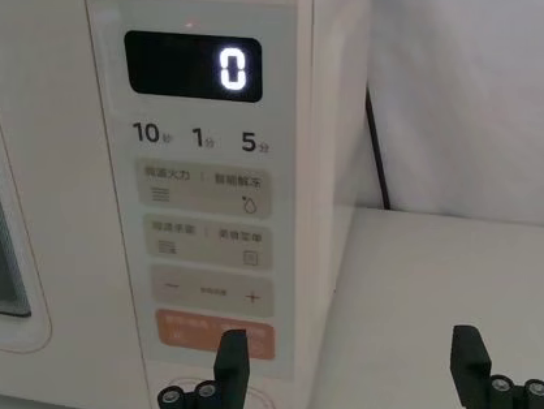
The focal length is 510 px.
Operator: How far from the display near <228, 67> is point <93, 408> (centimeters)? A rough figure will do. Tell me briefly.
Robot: It's about 22 cm.
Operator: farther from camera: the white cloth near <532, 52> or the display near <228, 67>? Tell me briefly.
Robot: Looks like the white cloth.
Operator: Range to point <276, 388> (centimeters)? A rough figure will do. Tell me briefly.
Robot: That's 26 cm.
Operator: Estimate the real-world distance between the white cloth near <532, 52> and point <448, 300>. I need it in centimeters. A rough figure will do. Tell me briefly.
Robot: Straight line: 22 cm.
